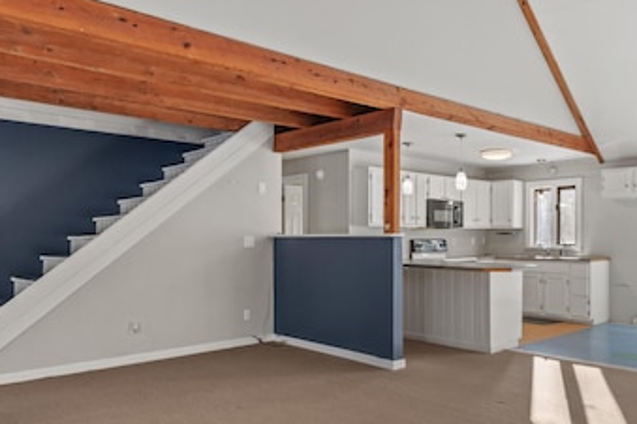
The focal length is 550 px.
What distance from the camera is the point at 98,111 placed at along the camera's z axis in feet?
20.6

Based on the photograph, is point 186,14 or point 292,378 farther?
point 292,378

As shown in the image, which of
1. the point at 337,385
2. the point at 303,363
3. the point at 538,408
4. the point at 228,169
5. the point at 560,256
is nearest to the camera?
the point at 538,408

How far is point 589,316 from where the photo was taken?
288 inches

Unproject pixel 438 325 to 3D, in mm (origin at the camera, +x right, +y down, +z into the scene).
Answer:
(1412, 1327, 6192)

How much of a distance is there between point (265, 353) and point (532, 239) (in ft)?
17.4

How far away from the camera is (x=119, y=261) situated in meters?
5.60

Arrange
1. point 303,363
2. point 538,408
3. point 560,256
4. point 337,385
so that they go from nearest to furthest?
point 538,408
point 337,385
point 303,363
point 560,256

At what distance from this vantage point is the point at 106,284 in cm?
550

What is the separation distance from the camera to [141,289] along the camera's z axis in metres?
5.70

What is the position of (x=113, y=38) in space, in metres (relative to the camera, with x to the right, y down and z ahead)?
(-1.26, -1.08, 3.69)

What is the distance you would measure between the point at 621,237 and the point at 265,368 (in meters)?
5.64

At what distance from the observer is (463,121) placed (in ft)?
19.4

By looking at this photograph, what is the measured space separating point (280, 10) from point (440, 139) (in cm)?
321

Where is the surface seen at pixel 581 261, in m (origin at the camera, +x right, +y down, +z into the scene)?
(3.73, 0.71, 7.36)

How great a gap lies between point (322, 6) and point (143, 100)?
200 centimetres

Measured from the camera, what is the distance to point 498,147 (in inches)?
284

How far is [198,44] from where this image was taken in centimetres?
407

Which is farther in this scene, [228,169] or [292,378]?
[228,169]

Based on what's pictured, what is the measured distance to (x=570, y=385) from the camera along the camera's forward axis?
4325 millimetres

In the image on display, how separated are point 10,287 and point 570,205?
767cm

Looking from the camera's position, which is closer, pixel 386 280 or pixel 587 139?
pixel 386 280

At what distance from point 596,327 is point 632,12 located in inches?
161
